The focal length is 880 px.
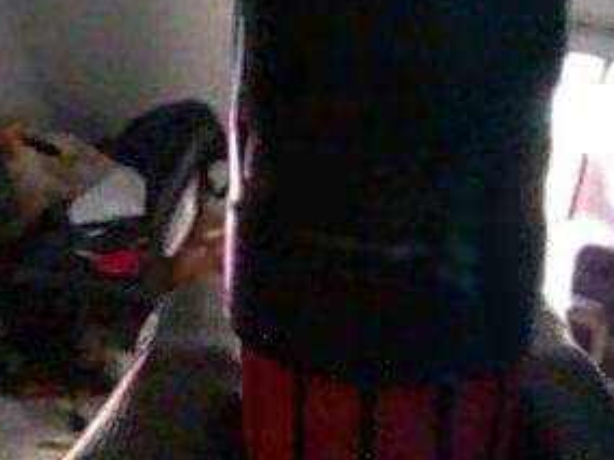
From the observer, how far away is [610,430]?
5.9 centimetres

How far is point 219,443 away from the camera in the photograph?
60 millimetres

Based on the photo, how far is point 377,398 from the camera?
0.198 feet

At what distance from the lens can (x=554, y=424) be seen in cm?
6.0

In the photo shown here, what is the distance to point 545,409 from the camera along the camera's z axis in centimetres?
6.0

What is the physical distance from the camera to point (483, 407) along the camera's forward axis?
0.062 metres
